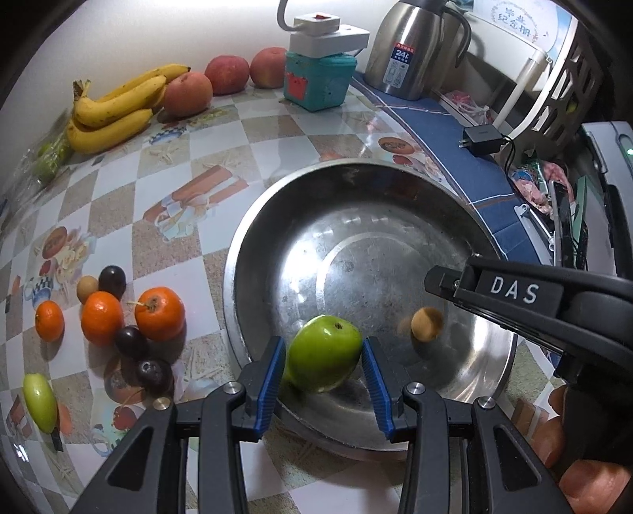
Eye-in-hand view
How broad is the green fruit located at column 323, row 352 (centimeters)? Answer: 3.4cm
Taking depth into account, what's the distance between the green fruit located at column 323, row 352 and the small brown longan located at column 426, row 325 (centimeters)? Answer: 9.0cm
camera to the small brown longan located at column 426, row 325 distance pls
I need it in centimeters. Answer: 15.9cm
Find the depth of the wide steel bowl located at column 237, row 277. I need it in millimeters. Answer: 140mm
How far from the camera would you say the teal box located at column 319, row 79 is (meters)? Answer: 0.231m
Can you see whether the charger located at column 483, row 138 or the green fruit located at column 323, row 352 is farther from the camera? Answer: the charger
